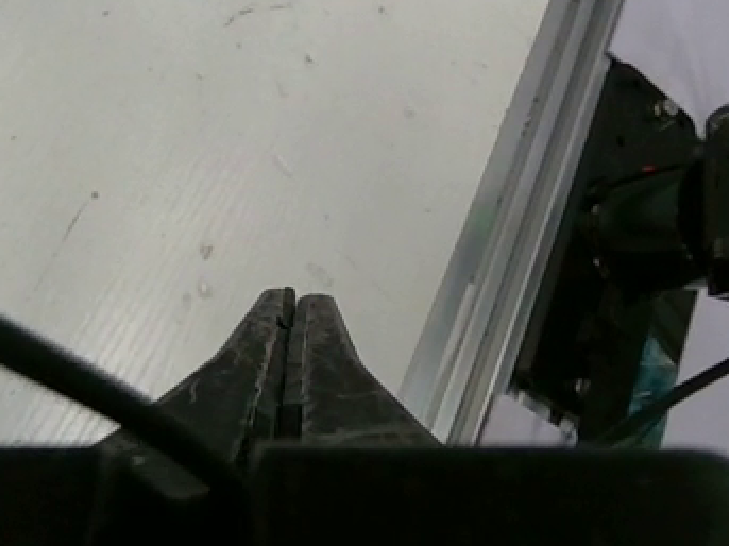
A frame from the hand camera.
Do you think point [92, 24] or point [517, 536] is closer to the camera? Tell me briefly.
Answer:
Point [517, 536] is nearer the lens.
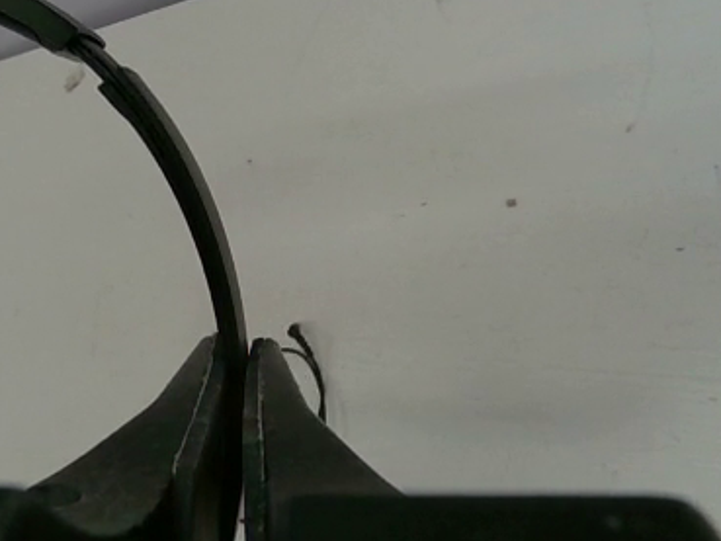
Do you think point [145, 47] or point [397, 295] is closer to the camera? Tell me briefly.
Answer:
Point [397, 295] is nearer the lens.
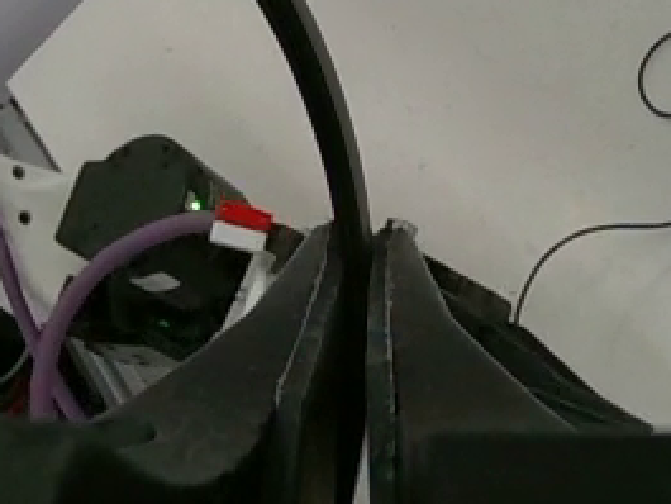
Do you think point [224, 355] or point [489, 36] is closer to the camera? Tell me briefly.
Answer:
Point [224, 355] is nearer the lens.
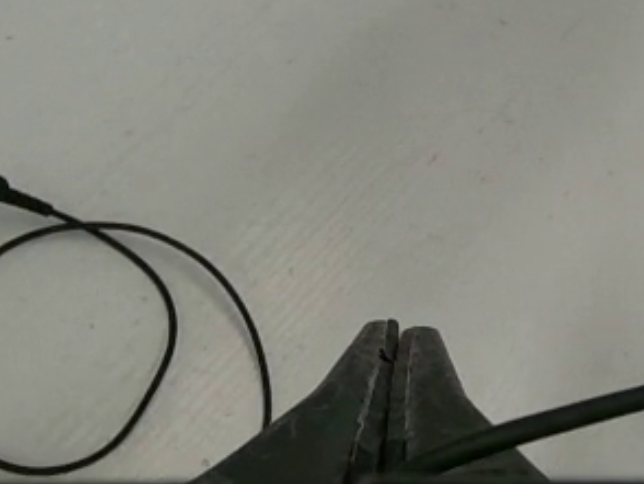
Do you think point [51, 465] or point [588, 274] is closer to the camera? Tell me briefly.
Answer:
Point [51, 465] is nearer the lens.
